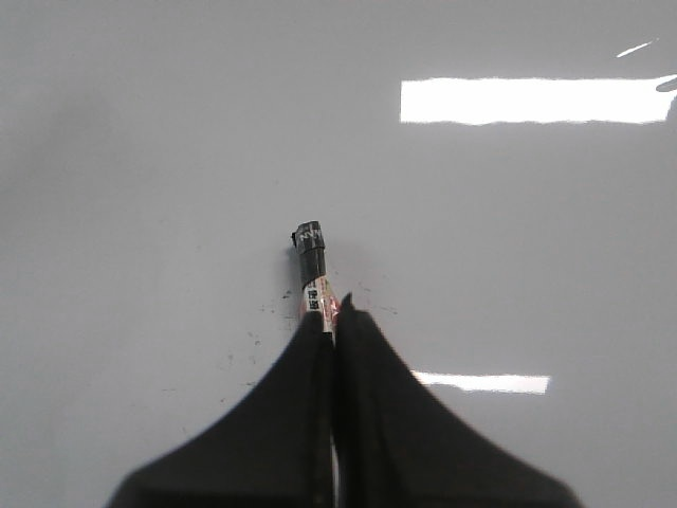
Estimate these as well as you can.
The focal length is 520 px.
lateral correction for the marker seen at x=312, y=259	Left.
distance, fingertips to the whiteboard seen at x=160, y=159	33.2 cm.
remaining stroke from the fingertips to the marker seen at x=312, y=259	23.3 cm.
